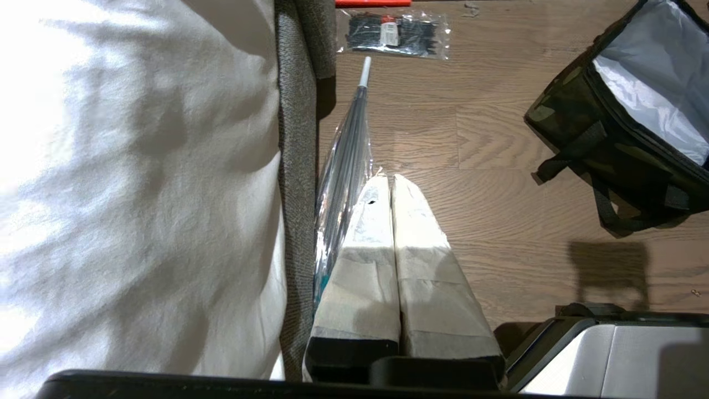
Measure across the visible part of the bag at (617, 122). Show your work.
Real size ≈ 32.9 cm
Edge pixels: (617, 21), (617, 230)
Apparent size = 230 − 21 = 209 px
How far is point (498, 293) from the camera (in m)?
0.583
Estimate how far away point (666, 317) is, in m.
0.435
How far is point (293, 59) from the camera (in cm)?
37.0
